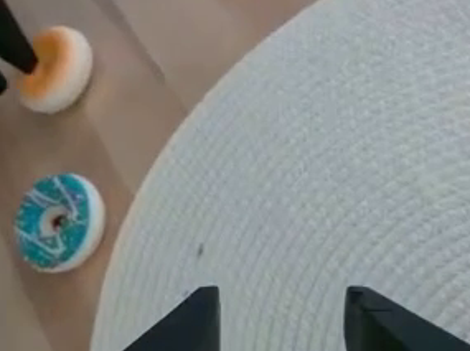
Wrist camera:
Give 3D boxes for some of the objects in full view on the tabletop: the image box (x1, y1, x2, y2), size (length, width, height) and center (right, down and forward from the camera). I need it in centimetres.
1. blue toy donut: [15, 173, 106, 272], [4.6, 4.4, 1.7], [-8.3, 2.5, 26.4] cm

